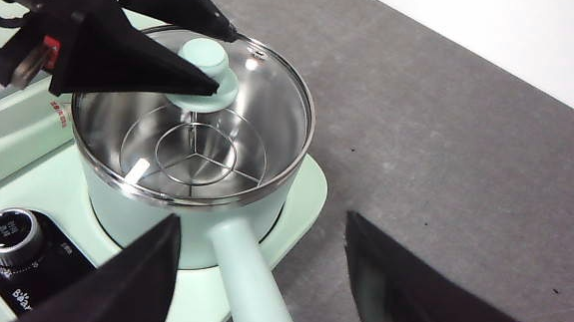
Question: Estimate depth: the steamer @ (197, 150). [inches]
Answer: 13.4

Question: The steamer @ (197, 150), left of the hand or right of it?
Answer: left

